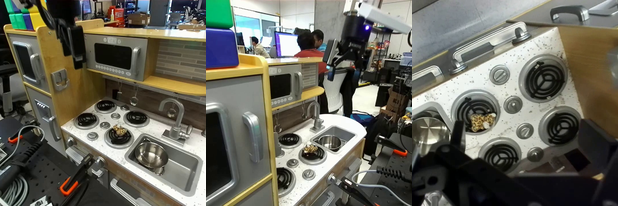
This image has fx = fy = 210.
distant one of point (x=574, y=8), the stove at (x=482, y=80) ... the stove at (x=482, y=80)
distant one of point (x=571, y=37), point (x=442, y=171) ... point (x=571, y=37)
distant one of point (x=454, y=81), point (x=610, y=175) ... point (x=454, y=81)
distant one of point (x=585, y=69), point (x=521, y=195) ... point (x=585, y=69)
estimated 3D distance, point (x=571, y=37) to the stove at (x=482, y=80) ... 9.1 inches
